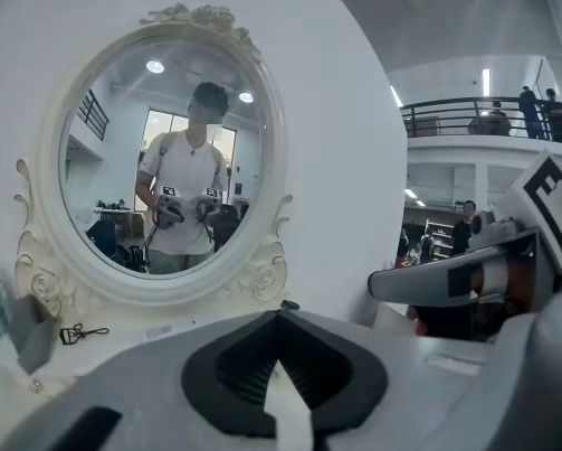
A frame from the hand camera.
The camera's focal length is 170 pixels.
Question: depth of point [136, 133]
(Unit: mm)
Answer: approximately 251 millimetres

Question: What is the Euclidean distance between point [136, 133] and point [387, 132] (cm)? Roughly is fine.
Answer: approximately 130 centimetres

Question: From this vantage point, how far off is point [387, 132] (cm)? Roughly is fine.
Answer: approximately 96 centimetres

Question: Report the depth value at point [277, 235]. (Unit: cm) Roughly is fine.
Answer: approximately 45 centimetres

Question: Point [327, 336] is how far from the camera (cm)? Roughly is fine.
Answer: approximately 7 centimetres

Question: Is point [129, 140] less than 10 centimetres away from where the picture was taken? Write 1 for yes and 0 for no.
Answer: 0

